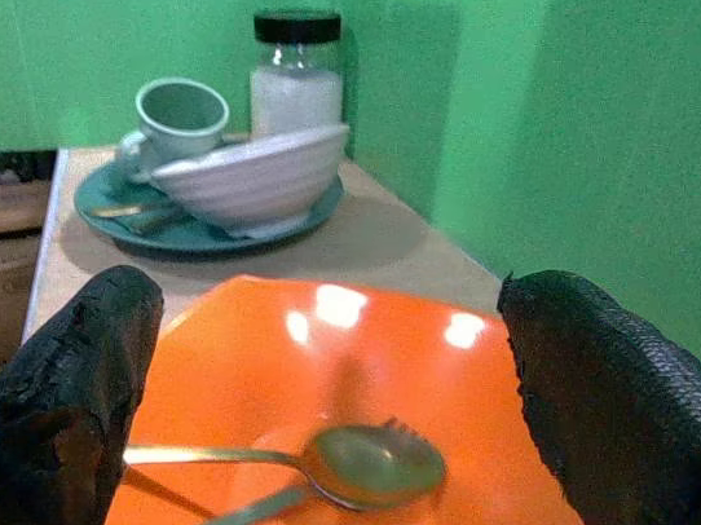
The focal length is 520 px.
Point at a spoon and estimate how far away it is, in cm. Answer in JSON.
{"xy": [366, 467], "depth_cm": 20.9}
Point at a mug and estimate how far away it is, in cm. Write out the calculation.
Location: (183, 114)
Endpoints: (116, 148), (221, 95)
Size in pixels = √((221 - 116)² + (148 - 95)²) = 118 px
Real size ≈ 10.2 cm
Distance = focal length · real size / size in pixels = 520 · 10.2 / 118 = 44.9 cm
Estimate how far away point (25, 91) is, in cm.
57.4
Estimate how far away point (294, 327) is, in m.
0.252
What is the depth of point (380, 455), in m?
0.215
